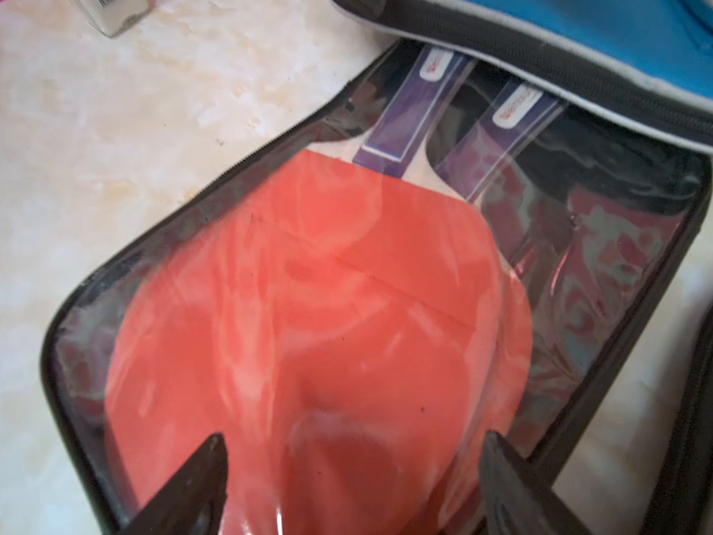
Where along the depth axis is the surface at (190, 74), counting from the camera? [inches] Just the number. Answer: 9.5
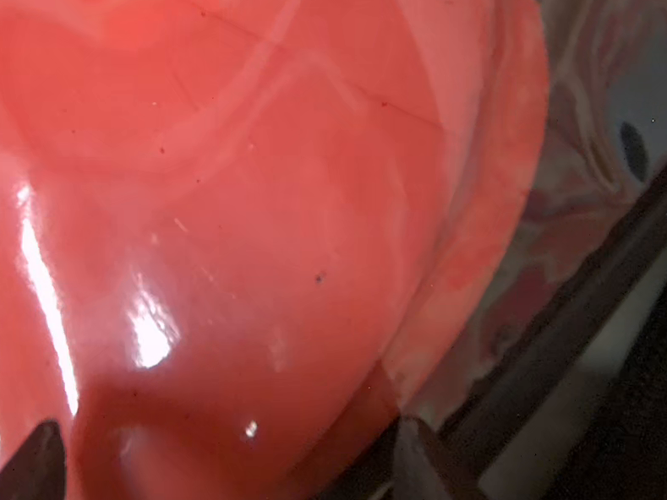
Where along the depth axis is the surface at (229, 364), counting from the camera? [inches] Just the number. Answer: 4.3
